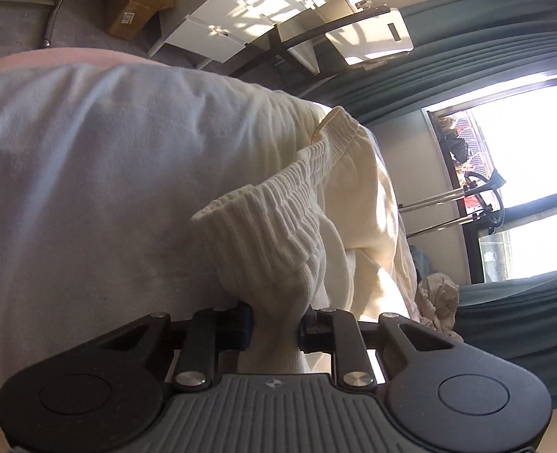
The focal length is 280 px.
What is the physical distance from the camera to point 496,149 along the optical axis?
4.861ft

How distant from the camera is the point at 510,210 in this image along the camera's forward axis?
4.598 ft

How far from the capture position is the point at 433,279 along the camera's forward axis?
1.385 m

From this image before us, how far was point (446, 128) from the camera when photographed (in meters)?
1.660

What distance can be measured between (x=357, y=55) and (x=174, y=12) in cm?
83.5

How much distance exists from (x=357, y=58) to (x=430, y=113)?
75.1 centimetres

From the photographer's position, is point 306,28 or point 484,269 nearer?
point 306,28

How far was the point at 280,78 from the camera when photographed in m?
1.793

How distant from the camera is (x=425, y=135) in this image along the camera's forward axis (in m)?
1.568

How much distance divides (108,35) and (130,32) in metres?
0.092

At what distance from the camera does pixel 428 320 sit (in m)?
1.244

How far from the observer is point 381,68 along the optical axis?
1530 millimetres

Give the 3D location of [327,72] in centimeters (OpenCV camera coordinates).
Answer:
(26.5, -83.0, 135.8)

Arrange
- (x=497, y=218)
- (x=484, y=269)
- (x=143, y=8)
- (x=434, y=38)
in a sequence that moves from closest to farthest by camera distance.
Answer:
(x=143, y=8) → (x=497, y=218) → (x=434, y=38) → (x=484, y=269)

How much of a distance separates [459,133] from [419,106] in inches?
16.93

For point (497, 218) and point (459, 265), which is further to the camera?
point (459, 265)

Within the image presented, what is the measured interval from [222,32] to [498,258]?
2.087 m

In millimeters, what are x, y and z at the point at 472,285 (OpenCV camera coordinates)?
(1230, 370, 1461)

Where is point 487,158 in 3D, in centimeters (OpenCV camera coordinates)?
(144.6, -46.8, 153.4)

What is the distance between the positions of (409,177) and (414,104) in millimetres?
466

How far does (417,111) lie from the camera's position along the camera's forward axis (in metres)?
1.568

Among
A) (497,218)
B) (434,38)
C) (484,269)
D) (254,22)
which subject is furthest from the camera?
(484,269)

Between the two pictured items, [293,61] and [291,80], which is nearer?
[293,61]
